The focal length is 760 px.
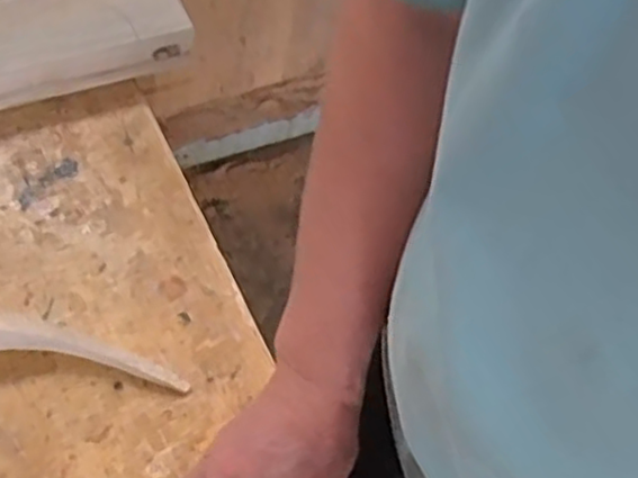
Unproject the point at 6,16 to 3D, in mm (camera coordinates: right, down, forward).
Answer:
(-287, -205, 668)

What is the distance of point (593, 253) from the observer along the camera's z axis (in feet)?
0.832

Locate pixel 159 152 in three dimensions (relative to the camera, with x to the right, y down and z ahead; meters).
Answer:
(-0.146, -0.078, 0.678)

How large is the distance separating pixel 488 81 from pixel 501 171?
0.030m

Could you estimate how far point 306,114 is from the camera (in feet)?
5.740

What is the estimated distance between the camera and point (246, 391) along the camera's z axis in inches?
22.36

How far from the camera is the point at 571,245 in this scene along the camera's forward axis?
25.8 cm

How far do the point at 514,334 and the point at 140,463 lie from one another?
13.22 inches

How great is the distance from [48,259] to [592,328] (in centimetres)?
45.2

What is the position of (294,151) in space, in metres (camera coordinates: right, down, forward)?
(-0.066, -0.201, 1.780)

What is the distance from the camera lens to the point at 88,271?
0.594m

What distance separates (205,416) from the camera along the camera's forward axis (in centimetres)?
55.3

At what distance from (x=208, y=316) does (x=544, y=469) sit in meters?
0.354

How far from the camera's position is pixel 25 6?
2.228 feet

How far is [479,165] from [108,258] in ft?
1.320

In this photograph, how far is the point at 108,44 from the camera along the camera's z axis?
2.217 ft

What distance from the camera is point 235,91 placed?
1.708 m

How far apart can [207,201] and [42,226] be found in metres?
1.073
